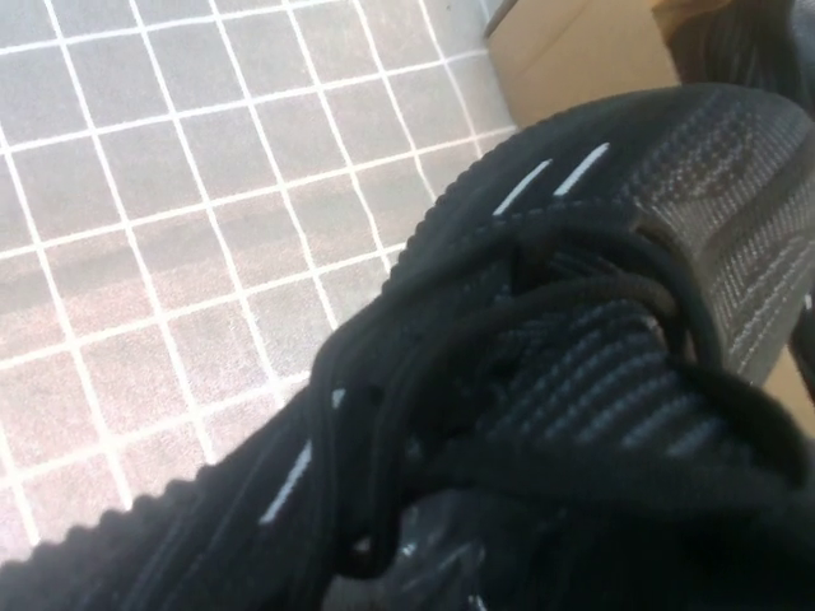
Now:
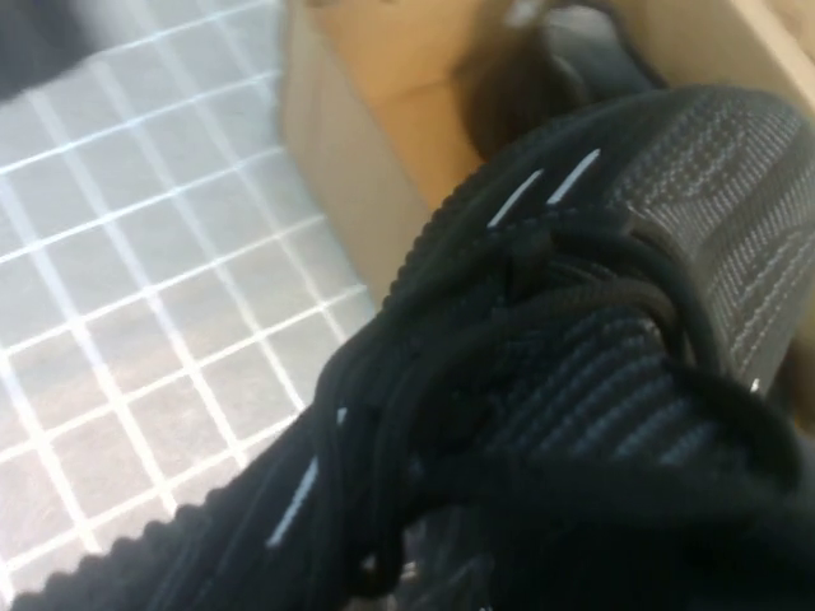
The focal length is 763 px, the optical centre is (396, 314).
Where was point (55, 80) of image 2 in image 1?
out of view
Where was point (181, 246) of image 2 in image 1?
[382, 129]
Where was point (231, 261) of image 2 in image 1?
[425, 154]
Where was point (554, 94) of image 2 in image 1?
[772, 52]
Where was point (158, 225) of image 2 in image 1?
[363, 104]
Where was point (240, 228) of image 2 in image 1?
[436, 122]
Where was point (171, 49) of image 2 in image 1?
out of view
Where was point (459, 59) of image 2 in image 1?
out of view
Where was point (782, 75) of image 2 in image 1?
out of view
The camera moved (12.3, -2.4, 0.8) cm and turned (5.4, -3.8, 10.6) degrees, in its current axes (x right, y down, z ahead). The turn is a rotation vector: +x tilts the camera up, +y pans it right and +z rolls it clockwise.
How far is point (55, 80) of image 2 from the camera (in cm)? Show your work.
Same point in image 1: out of view, so can't triangulate
Estimated depth ≈ 44.0 cm
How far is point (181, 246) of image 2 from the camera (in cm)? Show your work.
Same point in image 1: (382, 129)
Lens distortion: small
Corrected for the turn = (382, 129) rotated by (-5.4, 3.8, -10.6) degrees = (406, 204)
Parallax in x = 406 − 181 = 225 px
Pixels from centre = 406 − 396 = 10 px
Depth = (focal length × move right − pixels from centre × move ahead) / parallax = (763 × 12.3 − 10 × 0.8) / 225 = (9384.9 − 8) / 225 = 9376.9 / 225 = 41.7 cm
